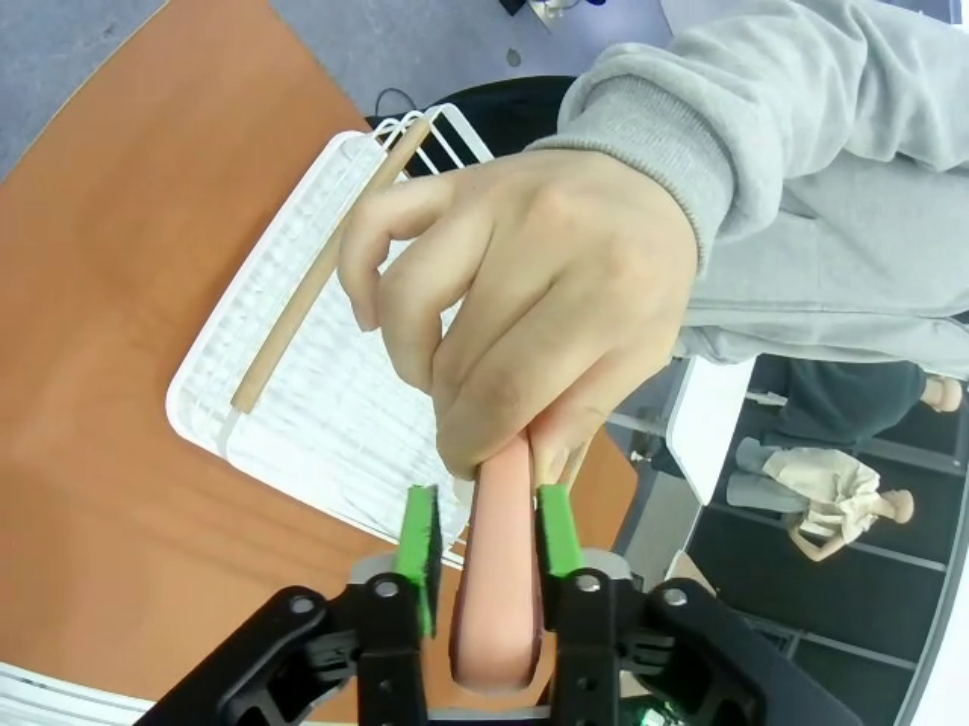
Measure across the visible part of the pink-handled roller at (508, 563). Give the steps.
Physical size ≈ 1.7 cm
Endpoints: (465, 560), (536, 565)
Apparent size = √((536 - 465)² + (565 - 560)²) = 71 px
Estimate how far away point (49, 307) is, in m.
0.299
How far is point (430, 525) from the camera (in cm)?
13.0
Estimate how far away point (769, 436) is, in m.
2.486
